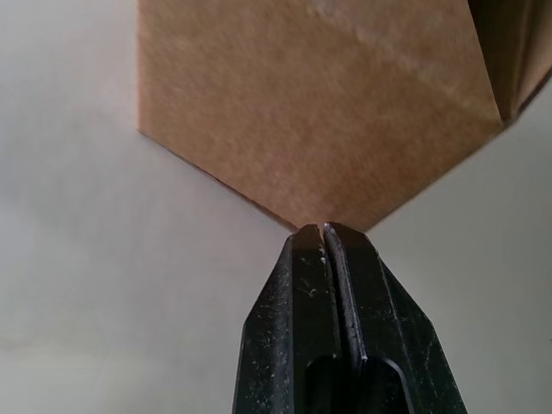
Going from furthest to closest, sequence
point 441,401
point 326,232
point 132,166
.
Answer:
point 132,166 → point 326,232 → point 441,401

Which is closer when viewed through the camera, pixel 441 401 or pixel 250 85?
pixel 441 401

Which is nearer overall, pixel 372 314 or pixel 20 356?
pixel 372 314

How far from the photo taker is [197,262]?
105 mm

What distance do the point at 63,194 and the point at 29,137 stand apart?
19 millimetres

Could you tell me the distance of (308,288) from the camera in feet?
0.223

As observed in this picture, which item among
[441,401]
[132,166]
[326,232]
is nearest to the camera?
[441,401]

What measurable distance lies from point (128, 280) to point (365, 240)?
0.194 ft

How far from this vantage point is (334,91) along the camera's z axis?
72mm

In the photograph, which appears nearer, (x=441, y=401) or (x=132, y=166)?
(x=441, y=401)

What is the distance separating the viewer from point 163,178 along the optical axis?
0.365ft

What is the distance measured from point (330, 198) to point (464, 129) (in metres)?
0.037

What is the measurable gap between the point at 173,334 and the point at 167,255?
0.066 feet

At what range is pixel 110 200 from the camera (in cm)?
10.5

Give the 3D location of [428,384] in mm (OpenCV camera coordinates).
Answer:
(21, 25, 55)

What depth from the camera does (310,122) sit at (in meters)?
0.081

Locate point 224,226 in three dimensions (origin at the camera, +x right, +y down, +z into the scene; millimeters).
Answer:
(-14, 5, 111)

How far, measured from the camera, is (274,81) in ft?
0.250

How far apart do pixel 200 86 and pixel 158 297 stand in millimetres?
52

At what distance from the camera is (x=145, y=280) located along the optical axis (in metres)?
0.099

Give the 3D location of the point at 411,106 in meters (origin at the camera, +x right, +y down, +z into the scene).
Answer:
(0.024, -0.017, 0.068)

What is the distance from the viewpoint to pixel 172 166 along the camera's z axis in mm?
113
